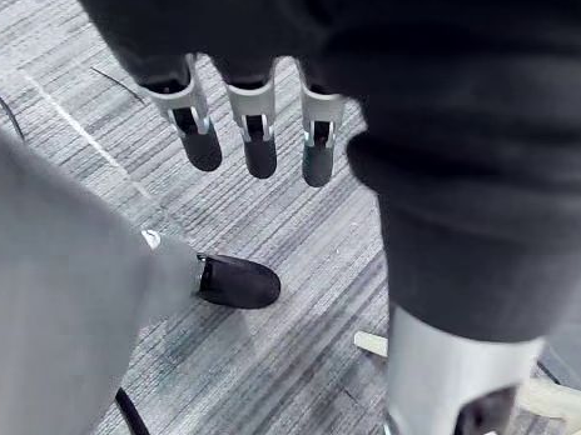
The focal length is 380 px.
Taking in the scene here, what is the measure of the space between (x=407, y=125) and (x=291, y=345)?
0.55 meters

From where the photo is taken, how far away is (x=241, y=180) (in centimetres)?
60.4

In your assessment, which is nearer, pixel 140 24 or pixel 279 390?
pixel 140 24

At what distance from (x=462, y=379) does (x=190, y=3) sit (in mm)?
82

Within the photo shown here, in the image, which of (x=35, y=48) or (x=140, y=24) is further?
(x=35, y=48)

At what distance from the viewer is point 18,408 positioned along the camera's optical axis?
0.12 metres

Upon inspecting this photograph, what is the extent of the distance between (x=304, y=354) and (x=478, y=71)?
56.0 centimetres

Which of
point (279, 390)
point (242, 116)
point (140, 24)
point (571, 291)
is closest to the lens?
point (571, 291)

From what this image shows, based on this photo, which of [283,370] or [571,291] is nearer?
[571,291]

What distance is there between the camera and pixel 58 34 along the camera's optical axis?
608 mm

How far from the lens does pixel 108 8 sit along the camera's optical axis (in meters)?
0.08

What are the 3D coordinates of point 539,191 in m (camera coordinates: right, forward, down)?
(0.032, 0.047, -0.003)

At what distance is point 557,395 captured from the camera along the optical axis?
256 millimetres

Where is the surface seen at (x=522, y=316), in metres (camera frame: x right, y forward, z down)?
(0.038, 0.059, 0.016)

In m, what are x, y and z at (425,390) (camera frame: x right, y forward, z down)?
(0.026, 0.069, 0.033)

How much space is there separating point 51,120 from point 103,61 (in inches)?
4.56

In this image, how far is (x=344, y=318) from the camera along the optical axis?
1.904 ft

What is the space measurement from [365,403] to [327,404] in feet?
0.20

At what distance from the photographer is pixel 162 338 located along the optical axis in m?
0.53

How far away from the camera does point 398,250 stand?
0.06 m

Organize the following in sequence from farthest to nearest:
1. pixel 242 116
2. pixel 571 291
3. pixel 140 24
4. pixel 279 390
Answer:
pixel 279 390
pixel 242 116
pixel 140 24
pixel 571 291

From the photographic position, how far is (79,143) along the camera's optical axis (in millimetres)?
576
